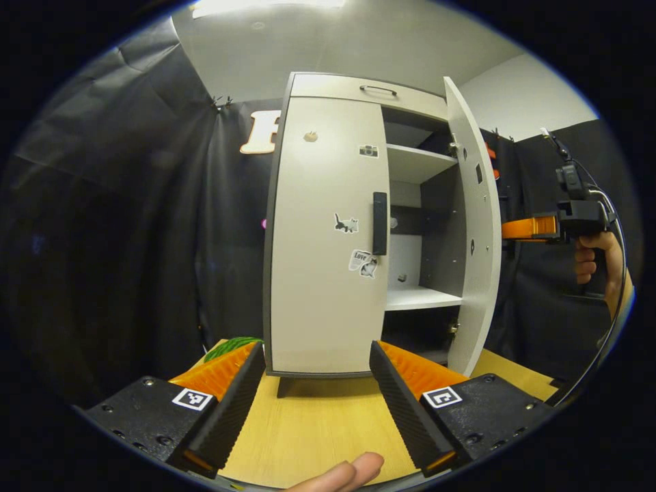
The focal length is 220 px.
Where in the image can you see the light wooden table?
[316, 424]

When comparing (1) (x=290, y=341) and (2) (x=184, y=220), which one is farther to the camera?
(2) (x=184, y=220)

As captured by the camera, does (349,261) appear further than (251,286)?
No

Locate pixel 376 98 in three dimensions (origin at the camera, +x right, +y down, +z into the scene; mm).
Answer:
(148, -481, 480)

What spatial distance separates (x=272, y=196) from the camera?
43.6cm

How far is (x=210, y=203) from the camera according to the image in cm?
81.4

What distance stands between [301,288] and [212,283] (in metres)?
0.574

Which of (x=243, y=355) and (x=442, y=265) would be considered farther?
(x=442, y=265)

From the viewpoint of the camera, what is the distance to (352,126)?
465mm

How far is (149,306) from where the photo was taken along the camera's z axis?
54.4 centimetres

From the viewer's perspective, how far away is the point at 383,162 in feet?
1.529

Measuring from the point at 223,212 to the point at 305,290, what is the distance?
0.599 m

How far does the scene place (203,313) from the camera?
81.2cm

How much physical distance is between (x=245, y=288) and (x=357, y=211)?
616 mm

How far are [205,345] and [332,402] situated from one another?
0.701 meters

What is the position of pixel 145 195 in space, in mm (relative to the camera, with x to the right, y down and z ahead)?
(-590, -192, 510)

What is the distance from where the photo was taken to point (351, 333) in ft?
1.497

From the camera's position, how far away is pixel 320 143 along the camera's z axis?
0.454 meters
